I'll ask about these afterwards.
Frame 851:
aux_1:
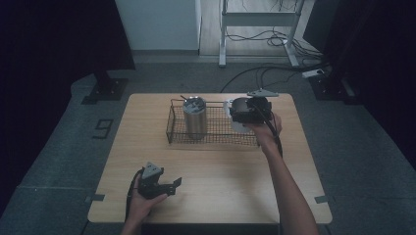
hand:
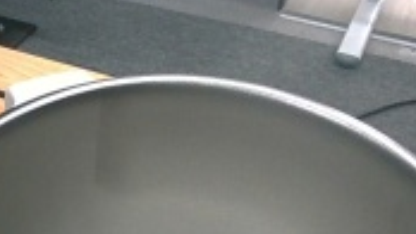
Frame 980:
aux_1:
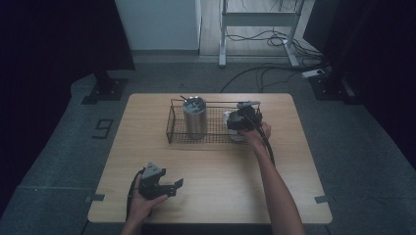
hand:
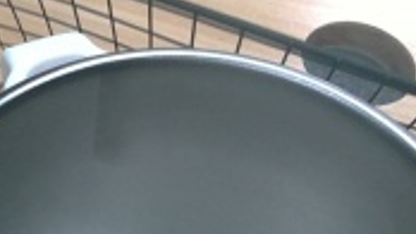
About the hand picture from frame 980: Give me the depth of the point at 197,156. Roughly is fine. 0.1 m.
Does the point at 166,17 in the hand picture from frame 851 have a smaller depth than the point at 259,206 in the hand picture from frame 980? No.
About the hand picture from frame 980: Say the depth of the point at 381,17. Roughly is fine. 0.3 m.
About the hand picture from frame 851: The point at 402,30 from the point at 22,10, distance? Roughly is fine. 1.2 m.
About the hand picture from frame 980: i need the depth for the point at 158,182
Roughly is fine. 0.1 m.
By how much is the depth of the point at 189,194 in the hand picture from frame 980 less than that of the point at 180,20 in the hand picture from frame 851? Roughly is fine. 1.7 m.
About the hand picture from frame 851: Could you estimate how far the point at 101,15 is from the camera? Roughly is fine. 1.8 m.
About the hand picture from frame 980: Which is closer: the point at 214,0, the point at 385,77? The point at 385,77.
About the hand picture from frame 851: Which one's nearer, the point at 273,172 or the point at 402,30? The point at 273,172.
